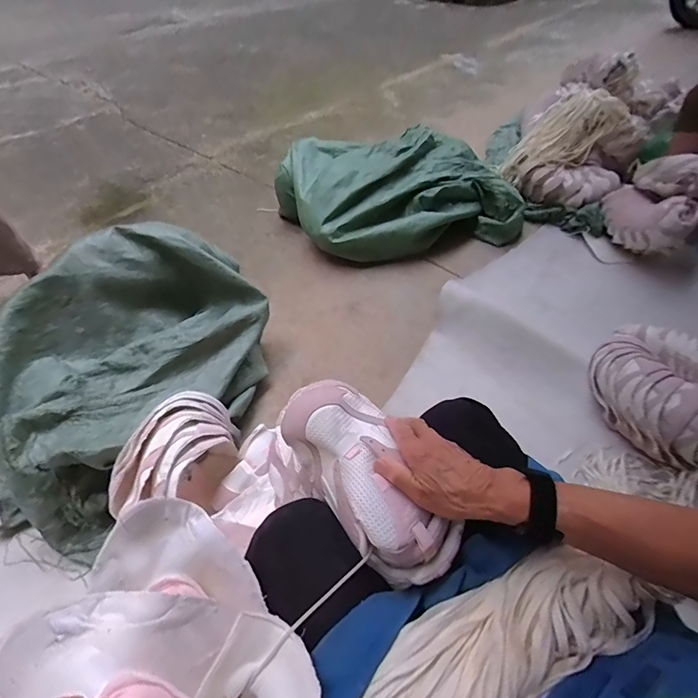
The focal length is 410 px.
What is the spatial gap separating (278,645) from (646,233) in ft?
5.36

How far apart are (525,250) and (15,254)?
62.81 inches

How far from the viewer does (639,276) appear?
146.5 cm

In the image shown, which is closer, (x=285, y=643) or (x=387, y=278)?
(x=285, y=643)

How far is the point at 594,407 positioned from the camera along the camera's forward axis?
102.5 cm

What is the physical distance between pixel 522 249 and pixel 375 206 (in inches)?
20.55

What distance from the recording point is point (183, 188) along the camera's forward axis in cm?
184.0

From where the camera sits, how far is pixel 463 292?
127.3 centimetres

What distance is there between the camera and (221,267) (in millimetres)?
1027

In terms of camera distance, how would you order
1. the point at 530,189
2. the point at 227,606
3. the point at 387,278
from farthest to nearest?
the point at 530,189, the point at 387,278, the point at 227,606

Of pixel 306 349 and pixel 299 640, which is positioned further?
pixel 306 349

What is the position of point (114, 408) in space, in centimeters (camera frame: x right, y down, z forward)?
(-48.3, 12.3, 84.4)

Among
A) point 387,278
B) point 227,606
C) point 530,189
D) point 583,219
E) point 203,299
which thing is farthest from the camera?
point 530,189

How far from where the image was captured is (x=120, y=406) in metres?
0.85

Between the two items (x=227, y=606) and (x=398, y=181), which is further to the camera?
(x=398, y=181)

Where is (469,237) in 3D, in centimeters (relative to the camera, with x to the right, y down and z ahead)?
(44.2, -40.9, 150.9)

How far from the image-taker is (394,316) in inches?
48.40

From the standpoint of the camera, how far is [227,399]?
37.99 inches

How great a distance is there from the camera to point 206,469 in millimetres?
733

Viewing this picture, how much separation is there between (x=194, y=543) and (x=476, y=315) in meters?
1.04

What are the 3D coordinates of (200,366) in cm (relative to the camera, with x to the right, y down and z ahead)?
(-34.3, 4.1, 94.8)

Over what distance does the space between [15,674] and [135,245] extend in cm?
90.6

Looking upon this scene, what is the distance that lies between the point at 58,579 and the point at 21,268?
0.92 m
